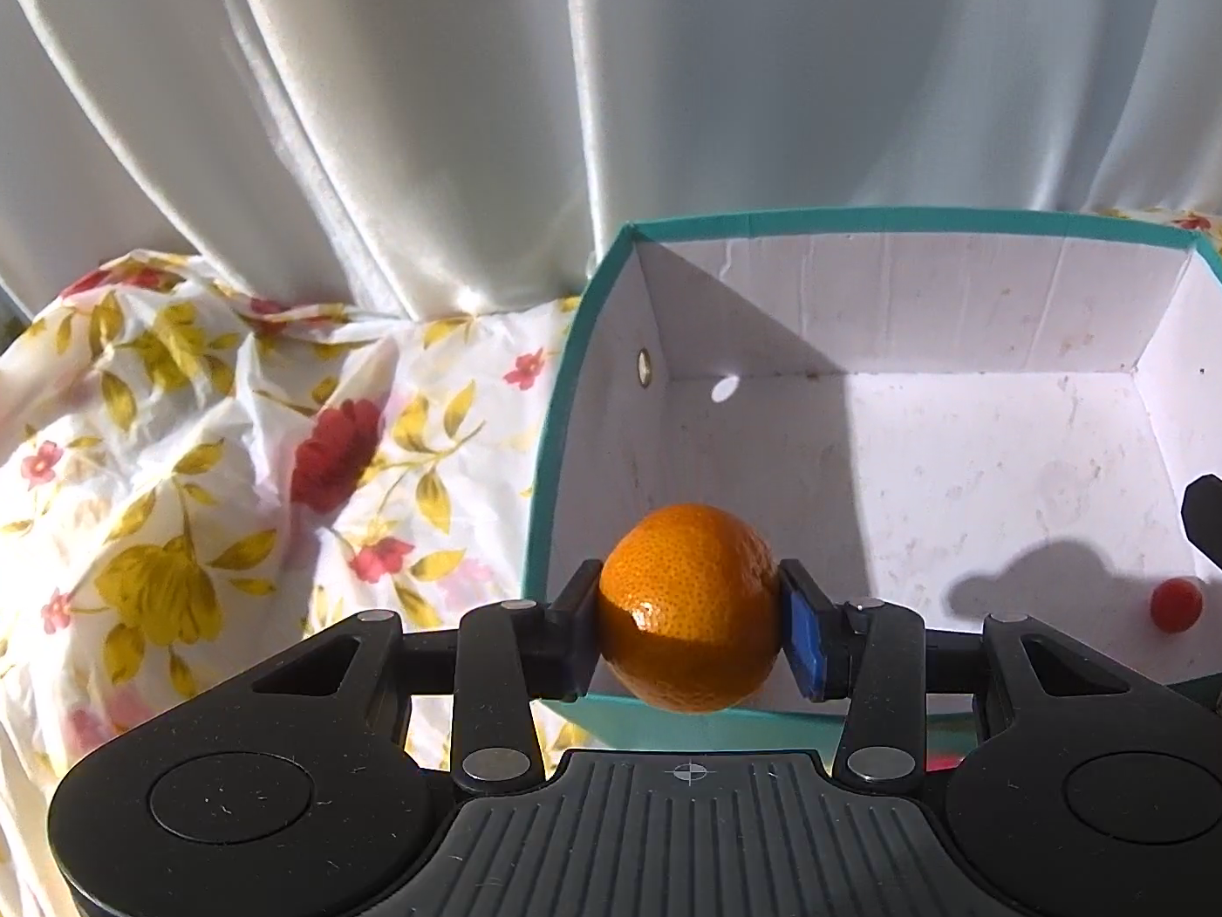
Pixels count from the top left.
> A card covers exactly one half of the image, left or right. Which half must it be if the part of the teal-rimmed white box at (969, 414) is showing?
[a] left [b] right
a
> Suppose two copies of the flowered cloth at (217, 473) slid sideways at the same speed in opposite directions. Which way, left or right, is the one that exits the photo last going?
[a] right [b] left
a
